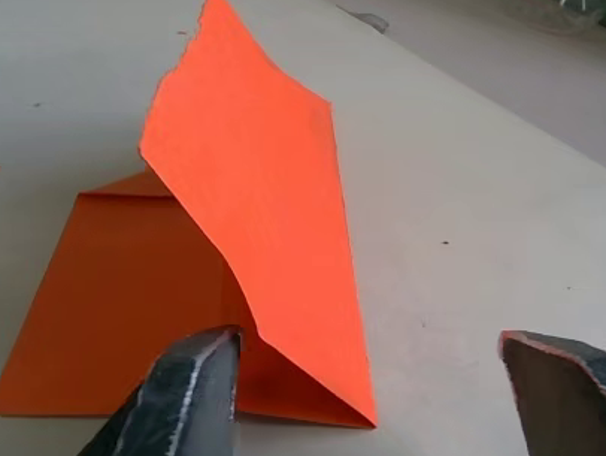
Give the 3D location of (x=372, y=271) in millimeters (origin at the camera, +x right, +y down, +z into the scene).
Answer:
(18, 11, 149)

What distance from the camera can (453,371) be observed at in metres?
0.124

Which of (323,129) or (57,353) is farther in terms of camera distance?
(323,129)

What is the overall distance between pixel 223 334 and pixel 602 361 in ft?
0.208

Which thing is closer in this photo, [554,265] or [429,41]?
[554,265]

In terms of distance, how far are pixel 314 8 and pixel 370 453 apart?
268 millimetres

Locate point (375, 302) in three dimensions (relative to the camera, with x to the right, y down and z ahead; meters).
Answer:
(0.018, 0.018, 0.139)

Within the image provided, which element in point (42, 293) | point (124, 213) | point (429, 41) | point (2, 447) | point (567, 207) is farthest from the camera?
point (429, 41)

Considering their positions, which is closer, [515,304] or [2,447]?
[2,447]

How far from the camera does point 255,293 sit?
108 mm

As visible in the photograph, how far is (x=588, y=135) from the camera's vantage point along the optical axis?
24.2 cm

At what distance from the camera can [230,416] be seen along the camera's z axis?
0.338 feet

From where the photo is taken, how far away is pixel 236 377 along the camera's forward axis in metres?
0.111

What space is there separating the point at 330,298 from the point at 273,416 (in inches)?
1.23

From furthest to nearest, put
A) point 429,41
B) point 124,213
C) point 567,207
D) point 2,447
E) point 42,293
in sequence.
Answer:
1. point 429,41
2. point 567,207
3. point 124,213
4. point 42,293
5. point 2,447

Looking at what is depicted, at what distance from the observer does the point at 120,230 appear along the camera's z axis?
5.92 inches

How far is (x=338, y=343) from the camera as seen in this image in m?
0.122

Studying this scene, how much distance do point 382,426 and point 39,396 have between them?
65mm

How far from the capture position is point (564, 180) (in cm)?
20.5

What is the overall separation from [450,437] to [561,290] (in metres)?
0.064

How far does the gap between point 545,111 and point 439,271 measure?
13.9 cm

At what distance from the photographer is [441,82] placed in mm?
264

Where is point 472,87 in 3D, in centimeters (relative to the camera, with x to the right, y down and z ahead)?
(7.7, -6.3, 26.4)
